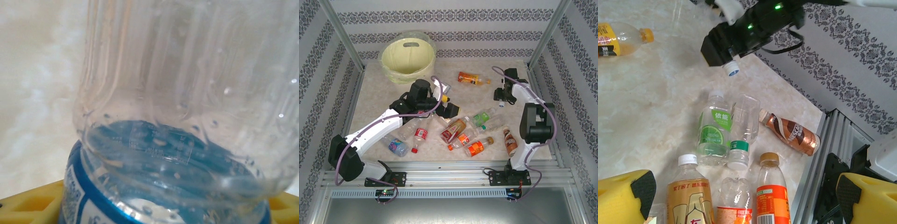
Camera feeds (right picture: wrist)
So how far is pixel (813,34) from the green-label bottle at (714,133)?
Approximately 46 cm.

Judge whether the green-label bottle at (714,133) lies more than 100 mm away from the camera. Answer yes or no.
Yes.

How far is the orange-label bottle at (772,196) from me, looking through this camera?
Approximately 32 cm.

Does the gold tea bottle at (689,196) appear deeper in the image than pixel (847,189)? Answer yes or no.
Yes.

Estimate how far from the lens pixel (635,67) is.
Approximately 39 cm.

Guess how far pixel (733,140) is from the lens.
Approximately 36 cm.

